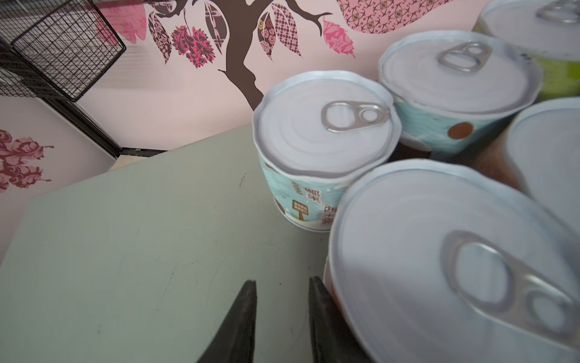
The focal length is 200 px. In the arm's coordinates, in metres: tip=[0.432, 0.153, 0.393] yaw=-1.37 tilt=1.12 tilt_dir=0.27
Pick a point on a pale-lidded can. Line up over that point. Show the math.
Pale-lidded can: pixel (327, 124)
Spot straight below the gripper: (286, 297)
Error right in the image ≈ 0.029 m
Error up in the image ≈ 0.064 m
Image right, in the arm's axes = (cos(yaw), sin(yaw)) = (cos(-1.37), sin(-1.37)) = (0.199, -0.980)
Image up, in the arm's axes = (-sin(yaw), cos(yaw)) = (0.980, 0.199)
Move = error right * image right + error up * image up = 0.029 * (0.199, -0.980) + 0.064 * (0.980, 0.199) = (0.068, -0.016) m
Target = tip + move = (0.432, 0.153) + (0.068, -0.016) = (0.500, 0.137) m
Distance to move = sqrt(0.068^2 + (-0.016)^2) = 0.070 m
Lined up already (within 0.02 m)? 0.070 >= 0.02, so no
